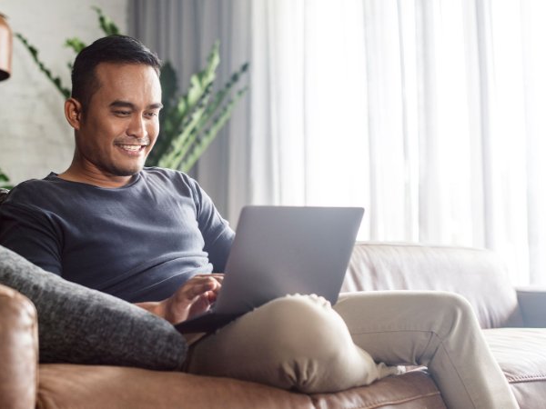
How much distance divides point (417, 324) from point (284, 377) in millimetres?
301

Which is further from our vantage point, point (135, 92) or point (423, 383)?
point (135, 92)

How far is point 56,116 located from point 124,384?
11.6ft

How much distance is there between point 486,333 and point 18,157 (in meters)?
2.91

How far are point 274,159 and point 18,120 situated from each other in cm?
146

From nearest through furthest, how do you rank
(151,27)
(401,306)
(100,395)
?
(100,395), (401,306), (151,27)

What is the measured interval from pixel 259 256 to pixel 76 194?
1.85ft

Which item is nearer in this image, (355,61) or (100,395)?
(100,395)

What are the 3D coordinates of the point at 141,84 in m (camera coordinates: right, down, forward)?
(-0.30, -0.28, 1.76)

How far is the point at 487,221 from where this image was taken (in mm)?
3026

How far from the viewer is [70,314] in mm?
1102

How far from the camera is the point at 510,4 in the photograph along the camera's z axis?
3.00 metres

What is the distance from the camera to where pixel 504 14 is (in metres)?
3.01

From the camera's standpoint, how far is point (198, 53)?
4.33 m

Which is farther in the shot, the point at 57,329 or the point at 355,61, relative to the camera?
the point at 355,61

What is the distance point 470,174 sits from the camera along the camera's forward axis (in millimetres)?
3118

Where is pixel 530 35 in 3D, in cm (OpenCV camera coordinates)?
(96, -63, 291)

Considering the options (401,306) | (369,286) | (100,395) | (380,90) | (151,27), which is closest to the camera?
(100,395)

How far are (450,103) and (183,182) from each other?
162 cm

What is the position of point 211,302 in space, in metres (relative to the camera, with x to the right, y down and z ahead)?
(-0.12, 0.19, 1.47)

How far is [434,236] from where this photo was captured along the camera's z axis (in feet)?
10.5

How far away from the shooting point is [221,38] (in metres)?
4.20

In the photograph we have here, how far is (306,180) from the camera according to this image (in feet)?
12.2
